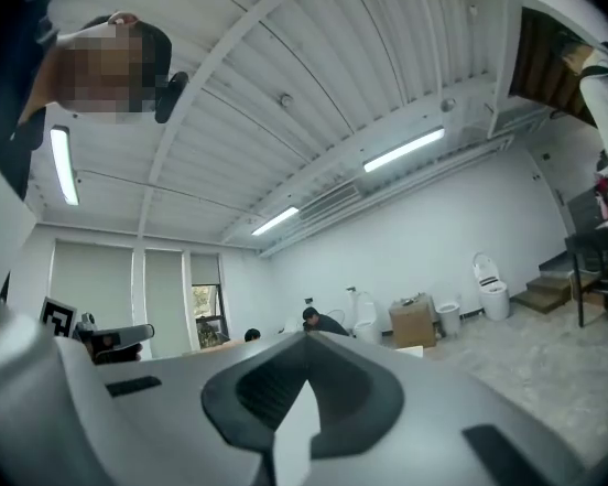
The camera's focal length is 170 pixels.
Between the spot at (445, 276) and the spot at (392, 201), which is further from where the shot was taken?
the spot at (392, 201)
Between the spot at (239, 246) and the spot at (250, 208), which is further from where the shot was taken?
the spot at (239, 246)
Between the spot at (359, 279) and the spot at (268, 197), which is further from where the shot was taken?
the spot at (359, 279)
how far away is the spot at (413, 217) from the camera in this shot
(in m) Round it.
2.7 m
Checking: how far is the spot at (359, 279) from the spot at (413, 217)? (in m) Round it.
1.5 m
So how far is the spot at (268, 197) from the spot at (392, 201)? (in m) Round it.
2.3 m
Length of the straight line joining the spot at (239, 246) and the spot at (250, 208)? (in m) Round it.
1.3 m
